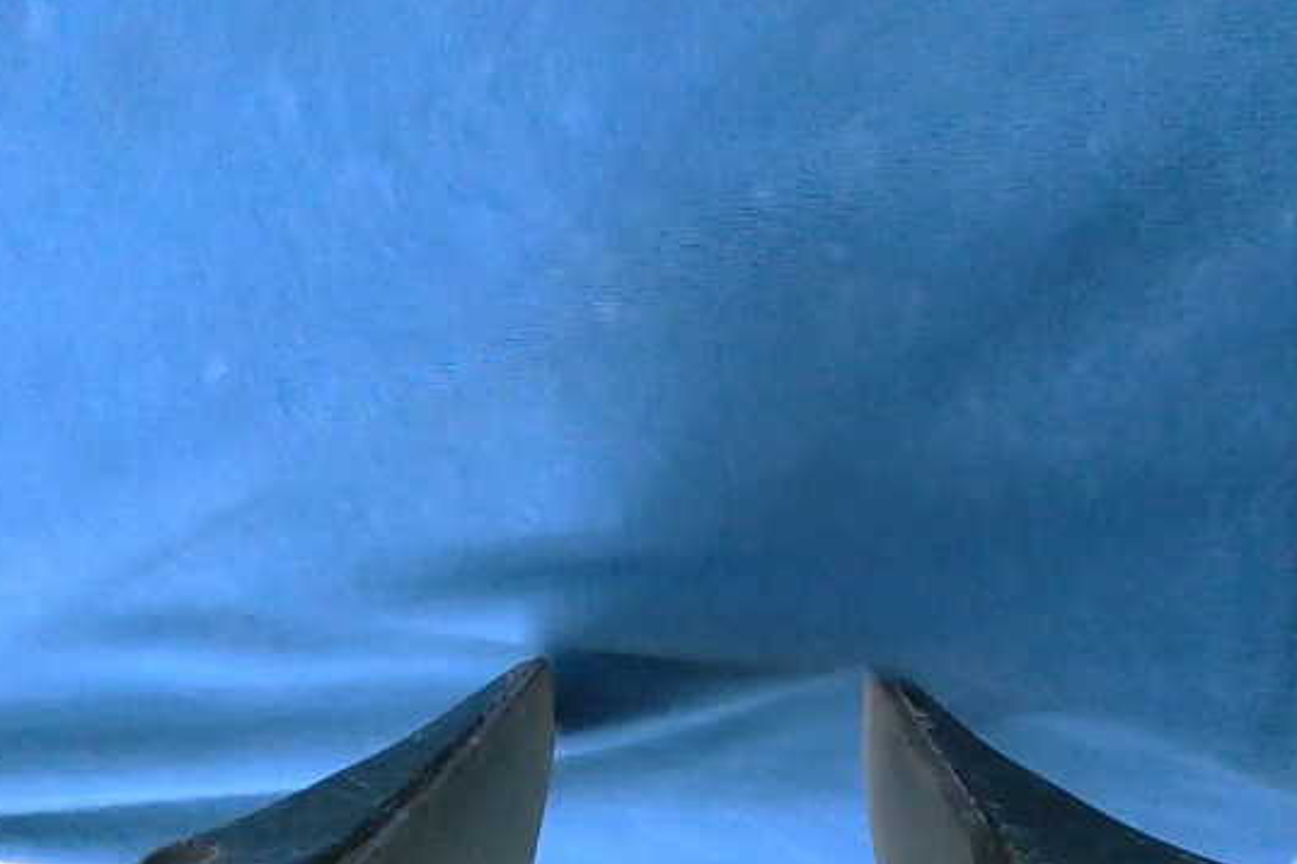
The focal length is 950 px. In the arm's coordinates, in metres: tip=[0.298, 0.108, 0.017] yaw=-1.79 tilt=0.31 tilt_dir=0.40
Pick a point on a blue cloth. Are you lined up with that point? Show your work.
Blue cloth: pixel (1017, 352)
Where the gripper would land: (714, 660)
Error right in the picture ~ 0.041 m
Error up in the picture ~ 0.051 m
Picture right, in the arm's axes = (cos(yaw), sin(yaw)) = (cos(-1.79), sin(-1.79)) = (-0.217, -0.976)
Picture up, in the arm's axes = (-sin(yaw), cos(yaw)) = (0.976, -0.217)
Move = error right * picture right + error up * picture up = 0.041 * (-0.217, -0.976) + 0.051 * (0.976, -0.217) = (0.041, -0.051) m
New position = tip + move = (0.298, 0.108) + (0.041, -0.051) = (0.339, 0.057) m
Distance to move = sqrt(0.041**2 + (-0.051)**2) = 0.065 m
Lined up (within 0.02 m)? 0.065 >= 0.02, so no
